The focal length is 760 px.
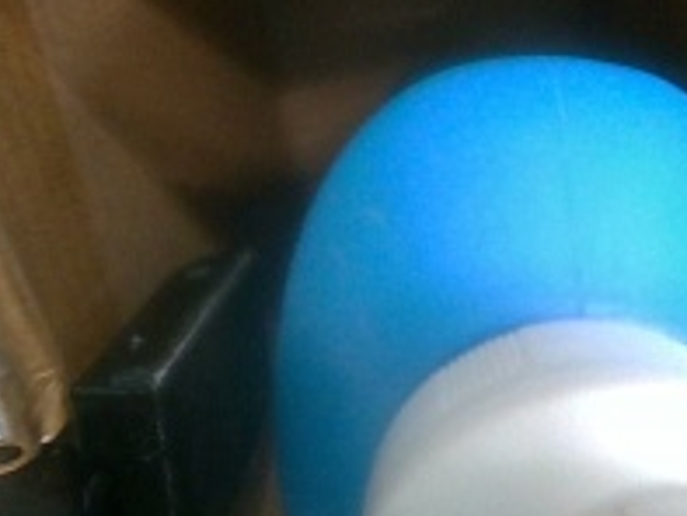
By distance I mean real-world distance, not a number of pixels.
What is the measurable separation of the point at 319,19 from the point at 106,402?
173 millimetres

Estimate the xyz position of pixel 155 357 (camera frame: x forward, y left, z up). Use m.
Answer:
(0.074, 0.018, -0.009)

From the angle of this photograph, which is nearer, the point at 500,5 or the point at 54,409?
the point at 54,409

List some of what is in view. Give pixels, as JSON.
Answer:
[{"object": "white cap", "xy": [549, 367]}]

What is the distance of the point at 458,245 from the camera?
7.1 centimetres

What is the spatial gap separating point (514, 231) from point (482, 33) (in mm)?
160

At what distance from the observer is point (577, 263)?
69 millimetres

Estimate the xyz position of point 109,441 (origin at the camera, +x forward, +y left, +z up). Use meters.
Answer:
(0.070, 0.021, -0.016)

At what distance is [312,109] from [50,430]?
0.167 meters

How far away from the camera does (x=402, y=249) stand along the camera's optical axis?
0.240ft

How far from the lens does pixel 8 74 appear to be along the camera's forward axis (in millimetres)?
75

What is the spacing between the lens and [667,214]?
0.072m

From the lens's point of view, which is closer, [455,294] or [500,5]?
[455,294]

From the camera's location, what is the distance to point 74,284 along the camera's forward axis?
0.079 meters

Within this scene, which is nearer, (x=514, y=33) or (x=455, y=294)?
(x=455, y=294)

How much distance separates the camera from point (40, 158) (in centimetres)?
7.7

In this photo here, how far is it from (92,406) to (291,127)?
165 mm

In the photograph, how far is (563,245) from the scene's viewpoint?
0.069 metres
